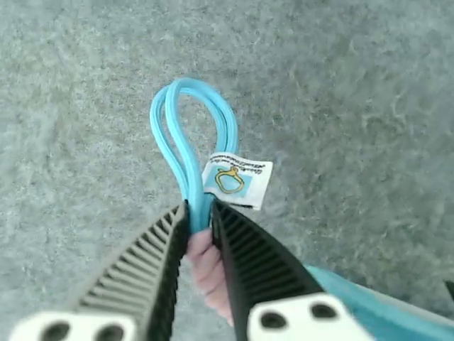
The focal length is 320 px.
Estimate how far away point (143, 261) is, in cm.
9.6
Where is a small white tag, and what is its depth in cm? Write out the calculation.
Position in the image: (238, 180)
Opposite edges: (203, 170), (267, 186)
Size in pixels = sqrt((267 - 203)^2 + (186 - 170)^2) = 66 px
Real size ≈ 2.9 cm
Depth = focal length * real size / size in pixels = 320 * 2.9 / 66 = 14.1 cm
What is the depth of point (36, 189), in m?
0.220
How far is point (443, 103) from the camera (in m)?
0.206
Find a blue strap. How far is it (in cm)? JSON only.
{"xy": [186, 170], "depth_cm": 13.7}
